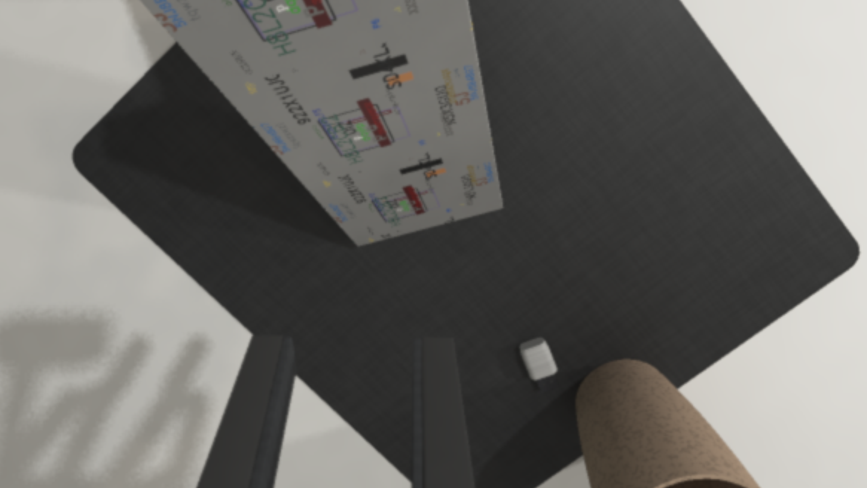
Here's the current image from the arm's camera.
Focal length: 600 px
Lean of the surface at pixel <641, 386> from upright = 6 degrees
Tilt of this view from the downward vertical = 20 degrees
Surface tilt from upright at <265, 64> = 40 degrees
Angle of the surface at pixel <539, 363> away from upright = 89 degrees
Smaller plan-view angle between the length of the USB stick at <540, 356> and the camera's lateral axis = 68 degrees
